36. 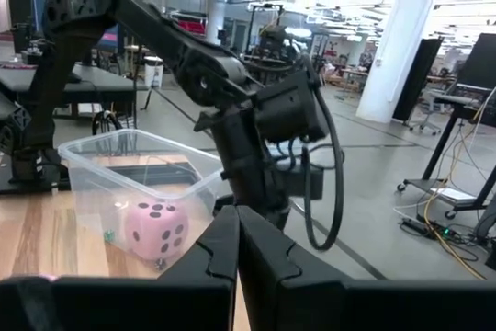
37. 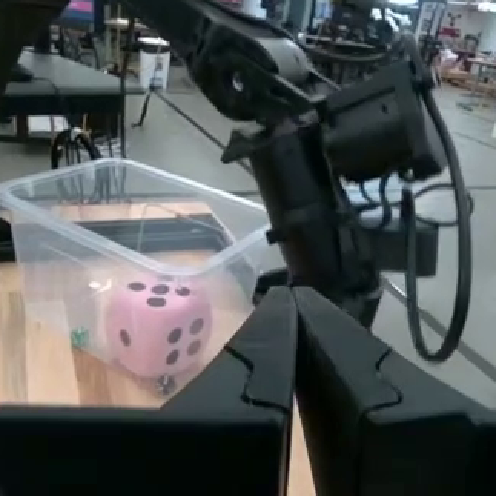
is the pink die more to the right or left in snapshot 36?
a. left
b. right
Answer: a. left
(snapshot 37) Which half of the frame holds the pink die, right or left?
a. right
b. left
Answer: b. left
